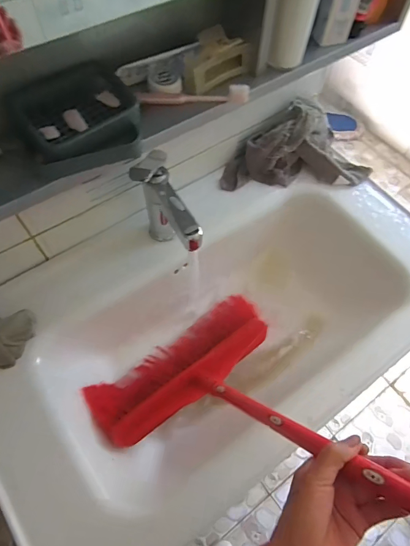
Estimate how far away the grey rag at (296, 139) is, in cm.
67.6
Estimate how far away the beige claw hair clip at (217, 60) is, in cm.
41.7
